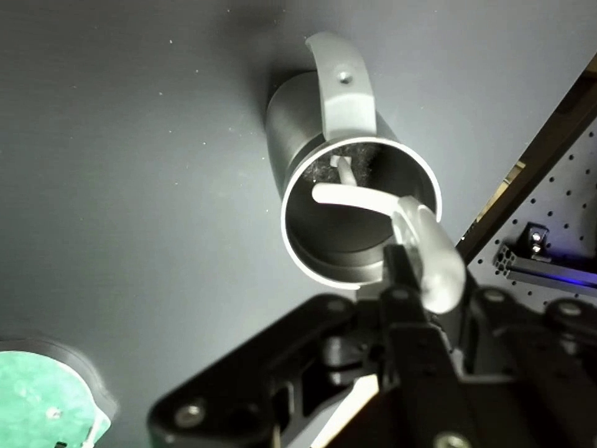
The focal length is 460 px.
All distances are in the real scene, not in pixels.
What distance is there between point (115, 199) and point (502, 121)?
15.46 inches

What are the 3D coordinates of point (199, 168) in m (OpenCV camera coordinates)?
(-0.095, -0.053, 0.452)

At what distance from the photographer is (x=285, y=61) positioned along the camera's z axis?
0.415 m

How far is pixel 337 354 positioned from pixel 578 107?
1.609 ft

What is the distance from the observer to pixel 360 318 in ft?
0.403

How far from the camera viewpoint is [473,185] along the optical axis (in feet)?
1.566

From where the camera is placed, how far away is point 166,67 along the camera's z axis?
412 millimetres

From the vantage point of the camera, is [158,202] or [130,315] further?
[130,315]

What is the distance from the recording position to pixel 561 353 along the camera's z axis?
91 millimetres

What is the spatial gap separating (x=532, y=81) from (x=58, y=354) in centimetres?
57.1

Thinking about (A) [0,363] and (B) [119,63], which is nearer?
(B) [119,63]

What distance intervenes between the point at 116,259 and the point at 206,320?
0.381 ft

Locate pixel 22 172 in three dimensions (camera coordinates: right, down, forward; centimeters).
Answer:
(-25.0, -4.7, 44.3)

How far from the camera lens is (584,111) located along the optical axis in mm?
465

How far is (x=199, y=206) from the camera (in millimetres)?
468

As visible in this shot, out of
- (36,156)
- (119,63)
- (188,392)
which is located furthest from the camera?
(36,156)

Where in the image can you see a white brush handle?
(357, 196)

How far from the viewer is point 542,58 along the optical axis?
426 millimetres
